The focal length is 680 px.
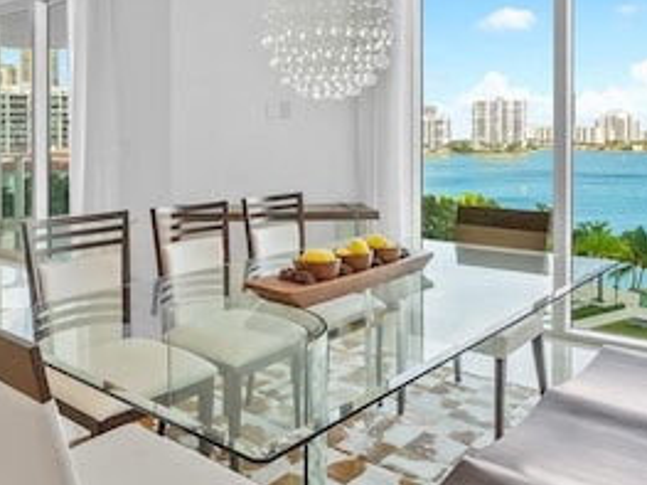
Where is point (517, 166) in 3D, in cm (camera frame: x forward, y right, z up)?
(451, 119, 51)

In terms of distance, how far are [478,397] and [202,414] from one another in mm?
1835

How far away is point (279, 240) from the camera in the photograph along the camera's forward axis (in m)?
3.69

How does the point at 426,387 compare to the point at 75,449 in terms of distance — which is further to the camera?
the point at 426,387

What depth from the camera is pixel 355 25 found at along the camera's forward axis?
9.44ft

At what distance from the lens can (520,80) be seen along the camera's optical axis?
4.45 meters

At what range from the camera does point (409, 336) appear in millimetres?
2260

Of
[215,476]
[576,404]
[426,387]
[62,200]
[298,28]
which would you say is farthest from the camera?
[62,200]

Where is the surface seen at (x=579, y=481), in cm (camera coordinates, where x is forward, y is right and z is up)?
(178, 57, -53)

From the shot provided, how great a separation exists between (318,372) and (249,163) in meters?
3.16

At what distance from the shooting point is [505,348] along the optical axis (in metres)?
2.74

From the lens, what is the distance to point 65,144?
18.9ft

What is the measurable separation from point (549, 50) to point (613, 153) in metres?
0.71

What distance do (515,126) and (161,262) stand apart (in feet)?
8.55

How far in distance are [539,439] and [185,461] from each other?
936 mm

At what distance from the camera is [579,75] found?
4201 millimetres

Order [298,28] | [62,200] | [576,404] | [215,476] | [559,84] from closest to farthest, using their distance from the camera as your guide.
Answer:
1. [215,476]
2. [576,404]
3. [298,28]
4. [559,84]
5. [62,200]

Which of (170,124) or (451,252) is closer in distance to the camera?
(451,252)

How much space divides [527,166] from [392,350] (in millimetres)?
2664

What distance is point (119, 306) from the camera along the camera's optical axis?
2.66 m

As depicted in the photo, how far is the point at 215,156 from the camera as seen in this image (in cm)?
481

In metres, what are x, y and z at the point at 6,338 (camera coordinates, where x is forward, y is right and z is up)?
(1.15, -0.55, -0.16)
